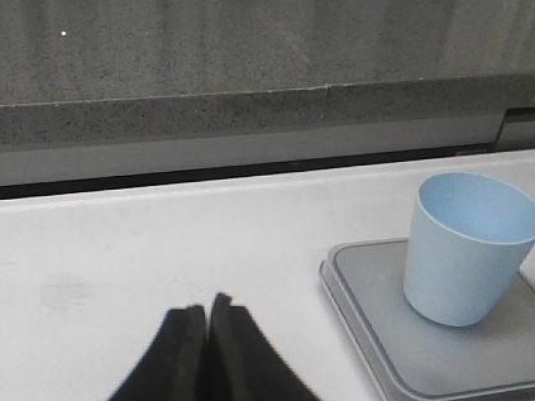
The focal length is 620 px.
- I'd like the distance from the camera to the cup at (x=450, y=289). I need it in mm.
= 395
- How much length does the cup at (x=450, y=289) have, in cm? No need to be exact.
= 10
